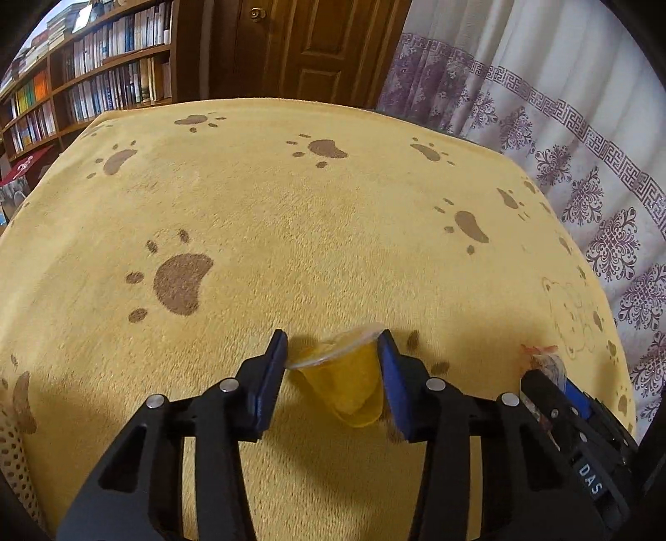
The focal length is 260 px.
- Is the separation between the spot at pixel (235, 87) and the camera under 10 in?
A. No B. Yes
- A
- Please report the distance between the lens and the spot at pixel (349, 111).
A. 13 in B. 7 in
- A
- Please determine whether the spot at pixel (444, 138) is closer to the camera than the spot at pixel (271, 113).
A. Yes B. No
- B
